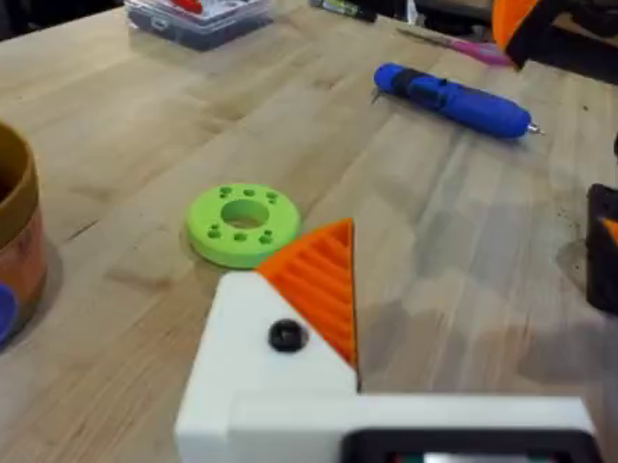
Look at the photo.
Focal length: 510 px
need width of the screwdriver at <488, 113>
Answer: Something like 4.4 centimeters.
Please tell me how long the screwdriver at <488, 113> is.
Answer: It's about 22.9 centimeters long.
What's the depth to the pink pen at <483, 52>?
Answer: Around 85.3 centimeters.
